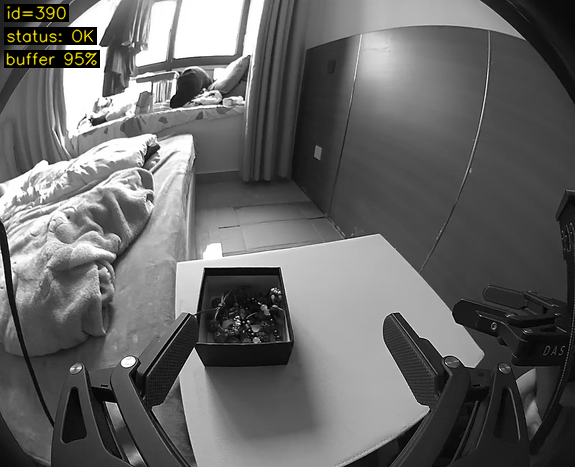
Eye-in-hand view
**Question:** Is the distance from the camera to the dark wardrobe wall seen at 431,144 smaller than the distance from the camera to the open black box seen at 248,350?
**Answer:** no

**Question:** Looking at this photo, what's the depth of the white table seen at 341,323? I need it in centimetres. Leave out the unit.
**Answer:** 30.1

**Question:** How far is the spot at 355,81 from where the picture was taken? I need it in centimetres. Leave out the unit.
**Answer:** 87.7

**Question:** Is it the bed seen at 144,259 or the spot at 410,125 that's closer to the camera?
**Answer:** bed seen at 144,259

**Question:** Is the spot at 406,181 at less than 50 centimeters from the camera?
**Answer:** no

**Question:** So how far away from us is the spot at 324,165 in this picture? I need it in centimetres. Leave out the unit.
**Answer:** 134.4

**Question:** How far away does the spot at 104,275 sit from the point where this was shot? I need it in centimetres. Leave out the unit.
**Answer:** 25.8

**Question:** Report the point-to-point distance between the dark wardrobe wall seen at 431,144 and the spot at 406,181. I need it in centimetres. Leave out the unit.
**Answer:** 19.5

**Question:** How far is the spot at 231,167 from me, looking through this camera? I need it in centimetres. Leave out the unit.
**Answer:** 170.1

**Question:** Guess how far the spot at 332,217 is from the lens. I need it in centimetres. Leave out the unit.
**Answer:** 135.5

